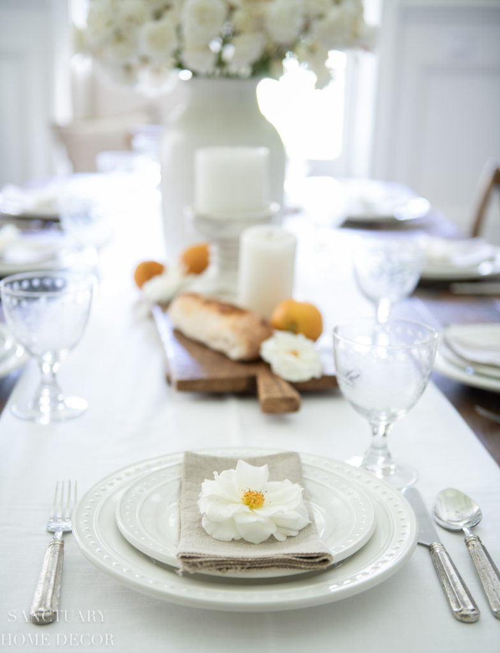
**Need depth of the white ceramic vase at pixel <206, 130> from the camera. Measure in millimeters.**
Close to 1707mm.

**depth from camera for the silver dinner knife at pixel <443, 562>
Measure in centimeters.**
I'd say 85.1cm.

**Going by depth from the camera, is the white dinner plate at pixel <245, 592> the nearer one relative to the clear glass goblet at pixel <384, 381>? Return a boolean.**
True

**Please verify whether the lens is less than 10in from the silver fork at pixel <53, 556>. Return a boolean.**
False

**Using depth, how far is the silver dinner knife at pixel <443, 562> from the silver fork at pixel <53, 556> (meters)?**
roughly 0.317m

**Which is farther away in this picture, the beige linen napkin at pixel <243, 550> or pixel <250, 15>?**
That's pixel <250, 15>.

